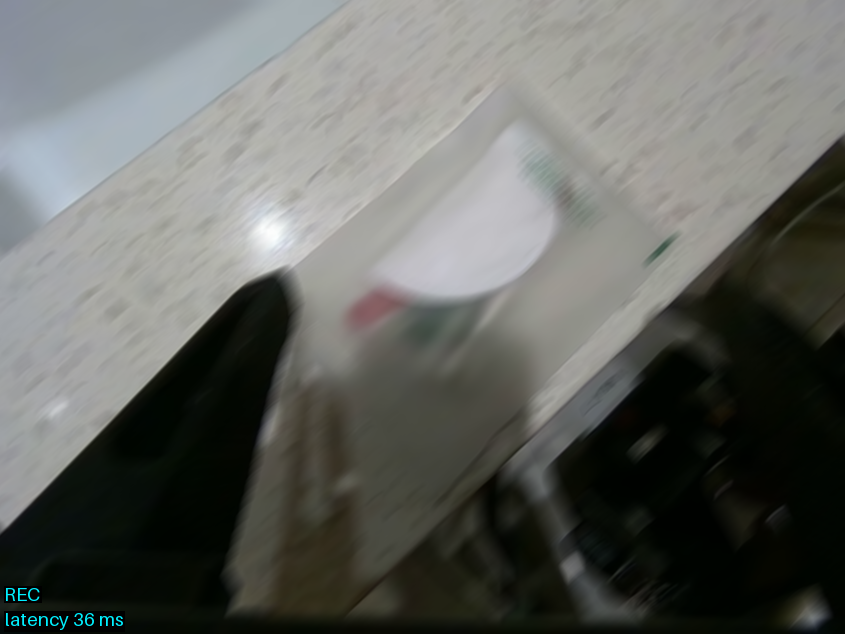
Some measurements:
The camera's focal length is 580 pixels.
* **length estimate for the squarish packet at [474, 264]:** 9.9 cm
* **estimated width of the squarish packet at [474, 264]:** 6.9 cm
